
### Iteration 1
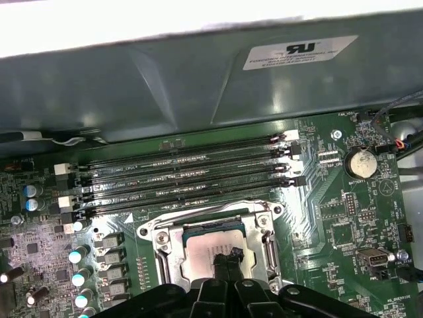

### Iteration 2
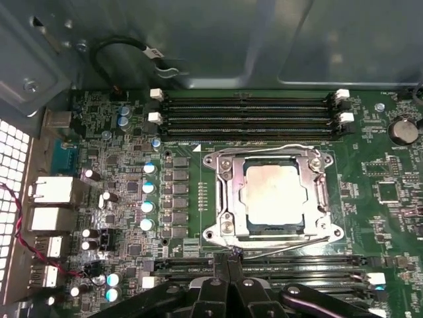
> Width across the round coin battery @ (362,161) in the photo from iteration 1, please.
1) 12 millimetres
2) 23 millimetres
2
